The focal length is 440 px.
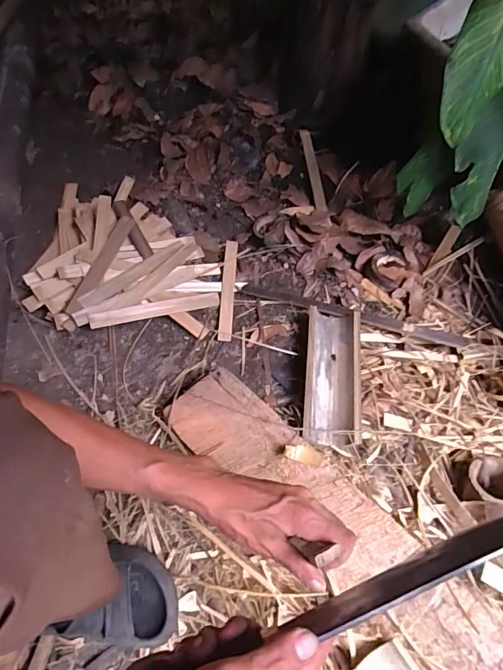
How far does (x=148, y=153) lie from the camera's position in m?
1.046

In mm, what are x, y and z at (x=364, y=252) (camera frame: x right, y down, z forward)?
(209, -159, 849)

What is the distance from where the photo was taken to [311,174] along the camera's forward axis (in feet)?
3.230

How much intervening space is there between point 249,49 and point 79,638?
135.5 cm

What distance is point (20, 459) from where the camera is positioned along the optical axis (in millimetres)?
175

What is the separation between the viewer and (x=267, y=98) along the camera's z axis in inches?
45.89

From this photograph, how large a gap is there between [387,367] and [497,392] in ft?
0.564

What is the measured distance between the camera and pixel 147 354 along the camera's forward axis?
2.441ft

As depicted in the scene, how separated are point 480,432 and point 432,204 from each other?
452mm

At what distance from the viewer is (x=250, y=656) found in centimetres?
28.0

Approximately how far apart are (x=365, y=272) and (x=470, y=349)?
9.00 inches

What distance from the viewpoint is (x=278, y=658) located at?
281 millimetres

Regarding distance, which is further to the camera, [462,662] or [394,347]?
[394,347]

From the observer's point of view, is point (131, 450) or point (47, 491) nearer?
point (47, 491)

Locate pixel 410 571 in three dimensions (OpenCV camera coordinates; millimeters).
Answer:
(111, 167, 324)

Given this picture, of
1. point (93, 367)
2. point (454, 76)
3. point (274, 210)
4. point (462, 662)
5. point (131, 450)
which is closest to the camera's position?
point (131, 450)

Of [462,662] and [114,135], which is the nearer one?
[462,662]

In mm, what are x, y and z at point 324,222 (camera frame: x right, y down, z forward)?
(142, -231, 900)

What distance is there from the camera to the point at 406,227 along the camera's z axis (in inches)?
34.06

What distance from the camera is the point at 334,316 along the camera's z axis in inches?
30.21

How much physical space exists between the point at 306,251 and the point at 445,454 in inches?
16.54

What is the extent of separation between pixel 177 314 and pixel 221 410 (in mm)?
208

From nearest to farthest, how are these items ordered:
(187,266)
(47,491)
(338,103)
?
(47,491) → (187,266) → (338,103)
